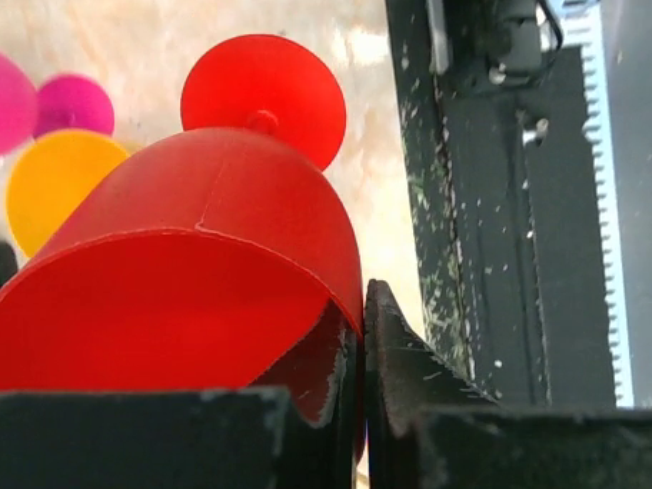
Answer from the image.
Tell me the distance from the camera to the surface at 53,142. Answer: 30.9 centimeters.
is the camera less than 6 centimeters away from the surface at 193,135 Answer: No.
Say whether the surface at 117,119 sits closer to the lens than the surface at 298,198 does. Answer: No.
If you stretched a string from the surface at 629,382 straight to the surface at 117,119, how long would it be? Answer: 47.4 centimeters.
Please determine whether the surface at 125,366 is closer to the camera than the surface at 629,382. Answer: Yes.
